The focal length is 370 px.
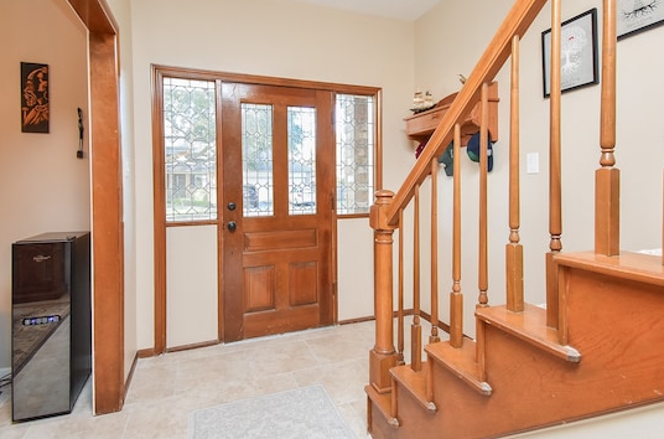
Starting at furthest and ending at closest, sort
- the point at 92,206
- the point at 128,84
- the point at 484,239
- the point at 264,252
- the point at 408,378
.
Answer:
the point at 264,252 > the point at 128,84 > the point at 92,206 > the point at 408,378 > the point at 484,239

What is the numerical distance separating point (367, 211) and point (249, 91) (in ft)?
4.63

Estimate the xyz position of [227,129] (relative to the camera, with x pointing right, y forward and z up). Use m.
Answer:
(-0.80, 2.92, 0.70)

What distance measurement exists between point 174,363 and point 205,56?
223cm

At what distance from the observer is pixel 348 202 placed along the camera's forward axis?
10.9 feet

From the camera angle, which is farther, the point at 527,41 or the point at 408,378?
the point at 527,41

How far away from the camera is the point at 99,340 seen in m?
2.09

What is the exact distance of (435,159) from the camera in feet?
4.44

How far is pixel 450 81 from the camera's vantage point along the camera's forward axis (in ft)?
9.67

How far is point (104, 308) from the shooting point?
207 centimetres

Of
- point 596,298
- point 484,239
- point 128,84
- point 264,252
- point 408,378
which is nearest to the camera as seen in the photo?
point 596,298

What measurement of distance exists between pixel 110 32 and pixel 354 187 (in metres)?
2.04

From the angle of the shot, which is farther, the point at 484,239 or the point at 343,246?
the point at 343,246

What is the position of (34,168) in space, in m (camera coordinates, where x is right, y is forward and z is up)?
(-1.91, 2.52, 0.34)

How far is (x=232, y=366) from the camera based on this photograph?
263 centimetres

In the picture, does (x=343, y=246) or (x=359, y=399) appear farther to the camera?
(x=343, y=246)

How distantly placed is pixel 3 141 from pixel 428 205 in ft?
10.1

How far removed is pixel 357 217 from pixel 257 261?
94cm

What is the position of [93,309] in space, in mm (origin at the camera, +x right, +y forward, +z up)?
(-1237, 2053, -464)

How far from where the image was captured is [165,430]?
1.97 m

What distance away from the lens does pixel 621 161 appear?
1.66m

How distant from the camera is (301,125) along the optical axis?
313 cm

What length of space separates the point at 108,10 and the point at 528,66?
7.73 feet
